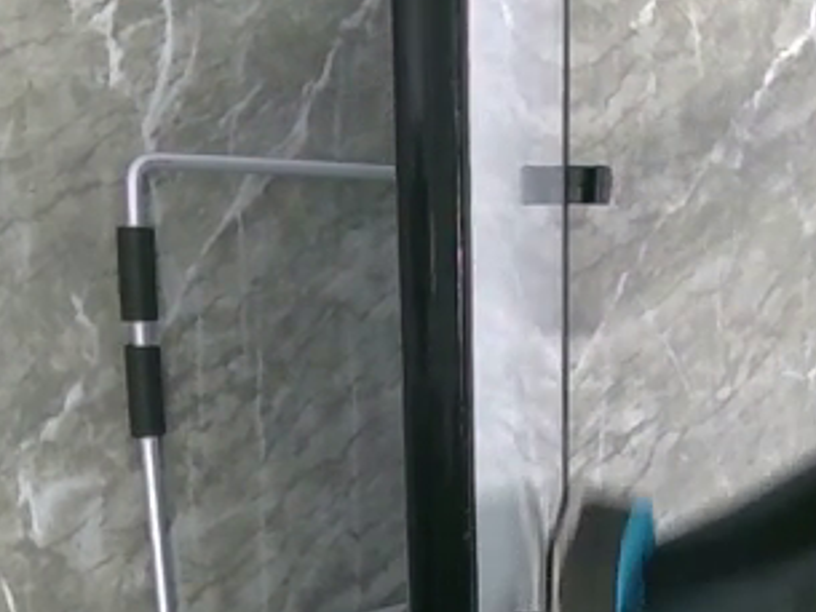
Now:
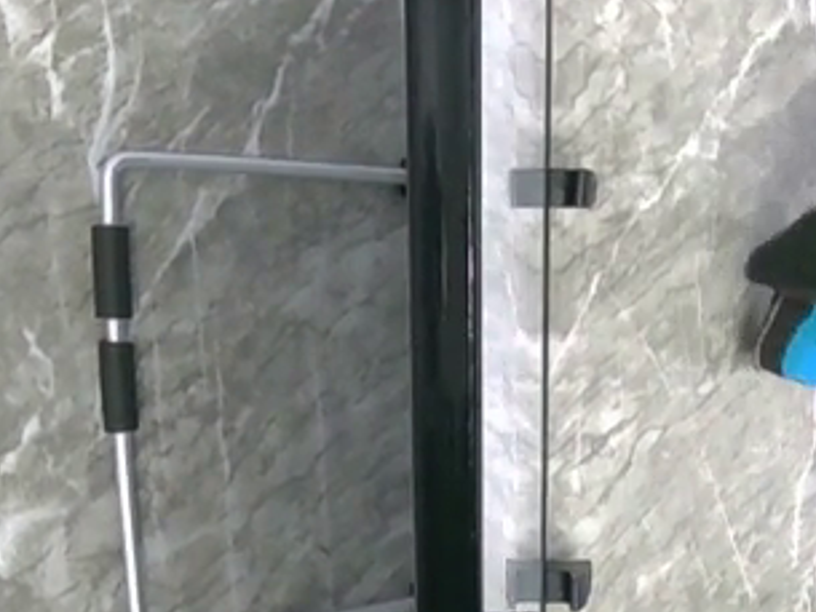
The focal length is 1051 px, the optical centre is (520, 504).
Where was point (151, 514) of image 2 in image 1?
[186, 490]
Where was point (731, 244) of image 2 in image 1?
[751, 252]
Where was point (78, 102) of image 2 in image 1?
[135, 72]
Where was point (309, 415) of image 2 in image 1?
[344, 398]
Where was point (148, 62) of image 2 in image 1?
[205, 37]
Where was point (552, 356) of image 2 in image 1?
[576, 354]
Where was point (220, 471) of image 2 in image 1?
[256, 450]
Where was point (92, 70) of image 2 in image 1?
[150, 41]
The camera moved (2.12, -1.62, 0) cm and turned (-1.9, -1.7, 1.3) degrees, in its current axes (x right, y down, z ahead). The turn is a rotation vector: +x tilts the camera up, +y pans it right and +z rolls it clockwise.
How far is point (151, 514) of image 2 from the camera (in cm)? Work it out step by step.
In image 1: (186, 490)
Lens distortion: small
With the camera's turn undone = (186, 490) rotated by (1.9, 1.7, -1.3) degrees = (219, 463)
Parallax in x = 219 - 151 = 68 px
Pixels from centre = 219 - 520 = -301 px
Depth = (focal length * move right - pixels from centre * move ahead) / parallax = (1051 * 2.12 - (-301) * 0) / 68 = (2228.12 - 0) / 68 = 2228.12 / 68 = 32.8 cm
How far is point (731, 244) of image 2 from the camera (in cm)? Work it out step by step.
In image 1: (751, 252)
Lens distortion: small
With the camera's turn undone = (751, 252) rotated by (1.9, 1.7, -1.3) degrees = (780, 207)
Parallax in x = 780 - 731 = 49 px
Pixels from centre = 780 - 520 = 260 px
Depth = (focal length * move right - pixels from centre * move ahead) / parallax = (1051 * 2.12 - 260 * 0) / 49 = (2228.12 - 0) / 49 = 2228.12 / 49 = 45.5 cm
